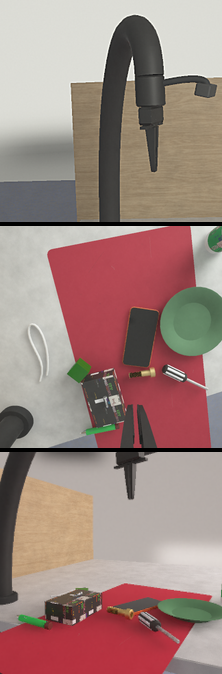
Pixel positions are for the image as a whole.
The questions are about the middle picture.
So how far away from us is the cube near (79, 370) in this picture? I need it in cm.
Close to 42.9 centimetres.

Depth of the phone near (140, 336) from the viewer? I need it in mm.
434 millimetres or so.

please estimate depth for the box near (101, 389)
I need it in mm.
Around 429 millimetres.

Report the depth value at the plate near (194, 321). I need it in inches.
Close to 16.6 inches.

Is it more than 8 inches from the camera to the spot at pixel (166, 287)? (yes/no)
Yes.

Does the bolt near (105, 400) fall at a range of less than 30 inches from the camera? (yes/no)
Yes.

